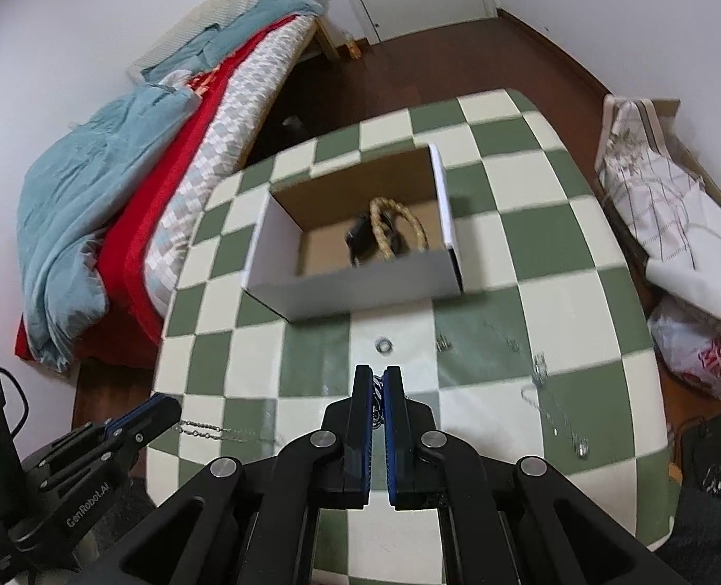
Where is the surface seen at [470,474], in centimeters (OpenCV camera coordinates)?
(2.3, 3.9, 5.8)

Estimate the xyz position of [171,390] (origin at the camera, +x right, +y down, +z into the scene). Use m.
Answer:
(-0.249, 0.128, 0.356)

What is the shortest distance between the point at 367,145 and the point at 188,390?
0.399 meters

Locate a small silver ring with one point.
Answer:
(383, 344)

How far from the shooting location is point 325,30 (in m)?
1.621

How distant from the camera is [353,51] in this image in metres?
1.705

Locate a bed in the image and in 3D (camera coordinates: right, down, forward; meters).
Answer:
(134, 199), at (-0.548, -0.222, 0.615)

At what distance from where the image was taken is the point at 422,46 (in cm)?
150.4

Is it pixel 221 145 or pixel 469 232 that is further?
pixel 221 145

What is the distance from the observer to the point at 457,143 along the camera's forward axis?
35.1cm

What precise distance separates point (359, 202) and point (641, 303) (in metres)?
0.693

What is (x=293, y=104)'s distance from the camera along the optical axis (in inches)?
65.00

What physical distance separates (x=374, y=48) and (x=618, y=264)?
87.63 inches

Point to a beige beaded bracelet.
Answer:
(398, 223)

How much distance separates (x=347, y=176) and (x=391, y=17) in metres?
2.160

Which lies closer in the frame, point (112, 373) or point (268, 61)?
point (268, 61)

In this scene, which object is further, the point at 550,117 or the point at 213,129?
the point at 550,117

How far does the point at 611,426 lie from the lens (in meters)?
0.167

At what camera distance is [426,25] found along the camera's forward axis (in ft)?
5.274

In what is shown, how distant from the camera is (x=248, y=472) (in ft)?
0.213
